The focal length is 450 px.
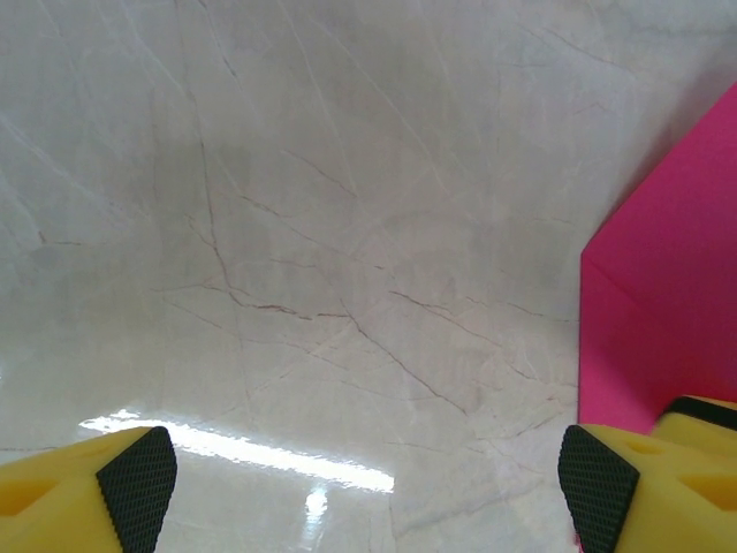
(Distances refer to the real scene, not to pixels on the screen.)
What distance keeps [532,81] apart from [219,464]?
0.155 metres

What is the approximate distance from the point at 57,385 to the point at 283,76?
0.327ft

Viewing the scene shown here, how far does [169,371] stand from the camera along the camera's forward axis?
12.4 cm

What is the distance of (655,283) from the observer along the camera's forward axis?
0.509 ft

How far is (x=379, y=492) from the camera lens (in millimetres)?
156

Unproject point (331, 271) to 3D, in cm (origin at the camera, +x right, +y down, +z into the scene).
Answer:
(-0.9, -0.2, 13.5)

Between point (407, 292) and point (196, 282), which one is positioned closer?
point (196, 282)

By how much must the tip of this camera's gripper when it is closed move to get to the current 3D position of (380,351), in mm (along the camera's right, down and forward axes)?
(5, -11, 53)

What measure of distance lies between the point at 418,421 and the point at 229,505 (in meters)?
0.066

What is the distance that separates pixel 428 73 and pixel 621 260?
9.6 centimetres

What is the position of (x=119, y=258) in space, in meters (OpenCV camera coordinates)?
(-0.062, -0.005, 0.115)

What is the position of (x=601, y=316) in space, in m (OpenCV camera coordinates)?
(0.090, 0.014, 0.168)

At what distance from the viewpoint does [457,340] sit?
15.5cm

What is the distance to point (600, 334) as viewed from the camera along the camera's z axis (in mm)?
170

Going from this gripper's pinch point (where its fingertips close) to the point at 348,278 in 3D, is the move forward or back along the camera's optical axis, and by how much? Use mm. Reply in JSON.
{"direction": "forward", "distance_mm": 44}

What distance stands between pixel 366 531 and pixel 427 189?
11.9 cm

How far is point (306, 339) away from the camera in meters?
0.136

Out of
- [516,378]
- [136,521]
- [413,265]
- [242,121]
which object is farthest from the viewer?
[516,378]

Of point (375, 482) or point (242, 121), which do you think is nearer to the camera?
point (242, 121)

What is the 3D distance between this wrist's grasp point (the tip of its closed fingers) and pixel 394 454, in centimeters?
6.8

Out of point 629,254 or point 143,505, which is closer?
point 143,505

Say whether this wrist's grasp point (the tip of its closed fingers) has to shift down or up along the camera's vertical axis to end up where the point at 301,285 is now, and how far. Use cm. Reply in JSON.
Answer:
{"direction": "up", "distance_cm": 3.3}

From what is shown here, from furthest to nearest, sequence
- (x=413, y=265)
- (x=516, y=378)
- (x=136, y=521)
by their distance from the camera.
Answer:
1. (x=516, y=378)
2. (x=413, y=265)
3. (x=136, y=521)

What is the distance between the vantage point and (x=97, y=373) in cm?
11.8

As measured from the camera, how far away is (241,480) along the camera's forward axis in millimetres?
137

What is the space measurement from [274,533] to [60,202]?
0.116 metres

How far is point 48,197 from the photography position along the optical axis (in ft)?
0.351
